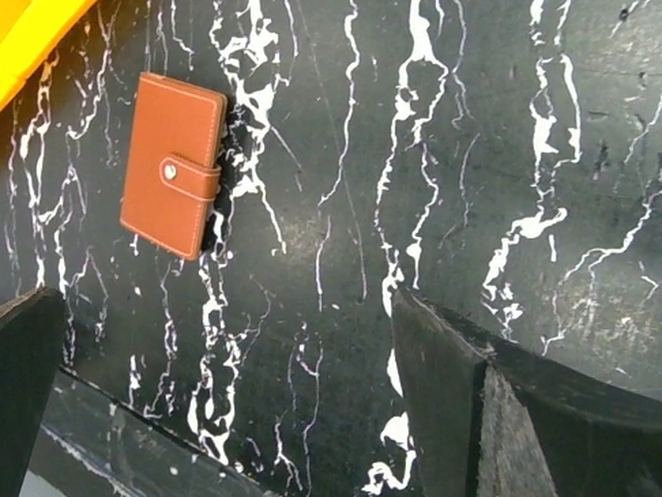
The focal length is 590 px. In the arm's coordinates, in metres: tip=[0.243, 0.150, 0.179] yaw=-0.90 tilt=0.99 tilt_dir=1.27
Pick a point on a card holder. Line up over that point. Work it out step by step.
Card holder: at (179, 113)
Spot straight below the gripper: (467, 235)
Offset right in the image ≈ -0.172 m
Offset up in the image ≈ 0.065 m
Image right, in the arm's axes = (cos(yaw), sin(yaw)) = (cos(-0.90), sin(-0.90)) = (0.622, -0.783)
Image up, in the arm's axes = (-sin(yaw), cos(yaw)) = (0.783, 0.622)
Move = offset right * image right + offset up * image up = -0.172 * (0.622, -0.783) + 0.065 * (0.783, 0.622) = (-0.056, 0.175) m
New position = tip + move = (0.243, 0.150) + (-0.056, 0.175) = (0.187, 0.325) m
Distance to move = sqrt((-0.056)^2 + 0.175^2) = 0.184 m
Lined up before moving (within 0.02 m)? 0.184 >= 0.02, so no
